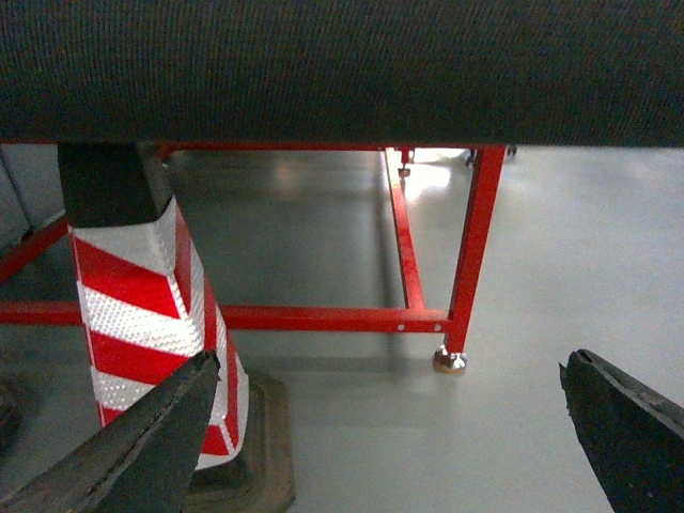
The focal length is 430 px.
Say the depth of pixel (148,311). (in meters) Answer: Roughly 0.571 meters from the viewpoint.
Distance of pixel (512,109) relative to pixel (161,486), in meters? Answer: Roughly 0.137 meters in a straight line.
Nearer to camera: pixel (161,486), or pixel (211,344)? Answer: It's pixel (161,486).
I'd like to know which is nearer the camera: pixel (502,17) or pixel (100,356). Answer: Looks like pixel (502,17).
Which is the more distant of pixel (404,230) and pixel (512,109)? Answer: It would be pixel (404,230).
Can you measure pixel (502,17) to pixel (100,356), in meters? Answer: Straight line: 0.634 meters.
